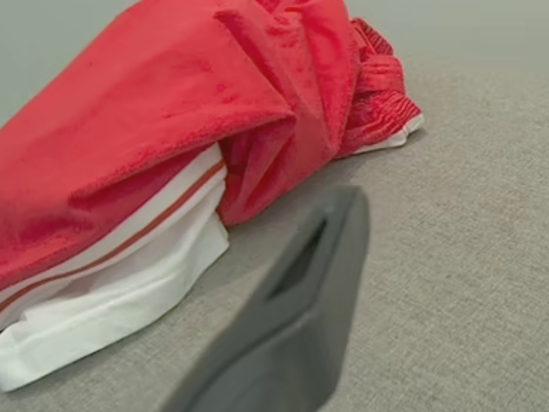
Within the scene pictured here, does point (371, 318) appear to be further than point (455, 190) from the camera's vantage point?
No

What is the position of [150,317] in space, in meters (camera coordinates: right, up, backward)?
(-0.051, -0.048, -0.339)

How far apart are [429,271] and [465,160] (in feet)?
0.312

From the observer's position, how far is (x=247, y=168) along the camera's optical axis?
13.72 inches

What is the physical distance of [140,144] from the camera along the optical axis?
32.1cm

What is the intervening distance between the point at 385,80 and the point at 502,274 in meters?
0.167

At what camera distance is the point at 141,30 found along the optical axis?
38.4cm

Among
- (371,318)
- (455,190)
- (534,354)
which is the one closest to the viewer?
(534,354)

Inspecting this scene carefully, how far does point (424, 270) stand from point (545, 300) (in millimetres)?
58

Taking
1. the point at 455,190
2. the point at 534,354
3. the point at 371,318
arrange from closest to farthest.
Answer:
the point at 534,354 < the point at 371,318 < the point at 455,190

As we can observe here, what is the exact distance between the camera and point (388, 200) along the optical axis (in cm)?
36.4

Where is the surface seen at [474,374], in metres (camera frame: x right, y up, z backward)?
(0.072, -0.062, -0.254)

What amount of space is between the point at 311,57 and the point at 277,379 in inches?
12.36

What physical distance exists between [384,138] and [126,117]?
14.1 cm

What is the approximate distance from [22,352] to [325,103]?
17.7 centimetres

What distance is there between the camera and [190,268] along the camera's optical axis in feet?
1.163

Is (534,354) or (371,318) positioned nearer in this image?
(534,354)

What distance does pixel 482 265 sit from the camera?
11.77 inches

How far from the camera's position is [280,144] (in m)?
0.341

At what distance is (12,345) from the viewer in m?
0.336

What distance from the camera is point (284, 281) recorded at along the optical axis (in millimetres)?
93

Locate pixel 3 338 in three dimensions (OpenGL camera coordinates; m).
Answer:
(-0.108, -0.054, -0.338)
